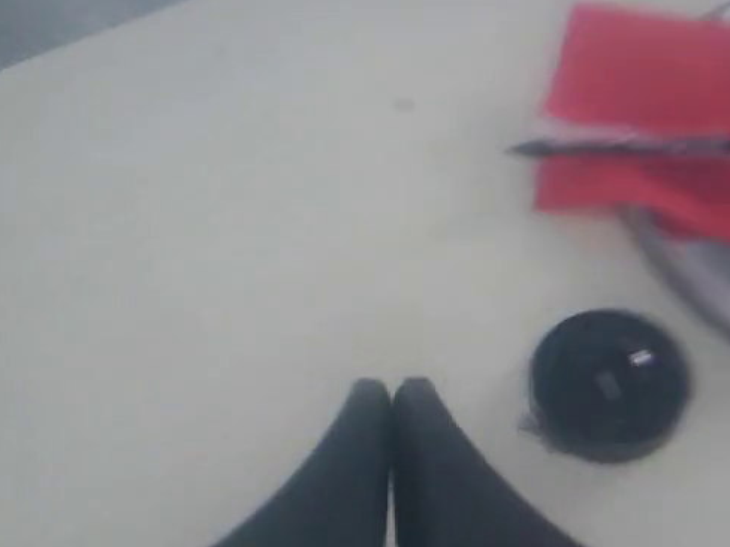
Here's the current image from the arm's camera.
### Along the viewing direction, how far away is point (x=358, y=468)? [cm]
Estimated at 8.5 cm.

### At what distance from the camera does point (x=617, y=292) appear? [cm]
That's 35.3 cm.

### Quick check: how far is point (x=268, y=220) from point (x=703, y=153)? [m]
Roughly 0.236 m in a straight line.

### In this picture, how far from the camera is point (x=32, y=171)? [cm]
Estimated at 48.6 cm.

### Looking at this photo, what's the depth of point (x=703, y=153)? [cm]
Maybe 36.9 cm.

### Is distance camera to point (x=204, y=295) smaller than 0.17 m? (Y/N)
N

